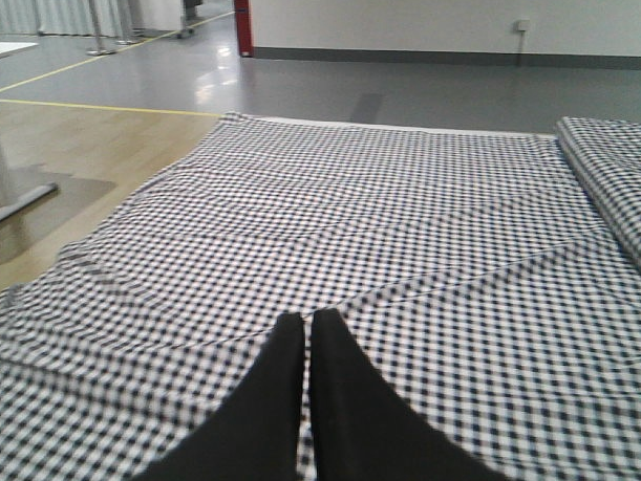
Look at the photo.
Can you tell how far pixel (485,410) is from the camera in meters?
0.669 m
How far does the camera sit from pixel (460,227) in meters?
1.076 m
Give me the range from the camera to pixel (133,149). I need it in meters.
2.977 m
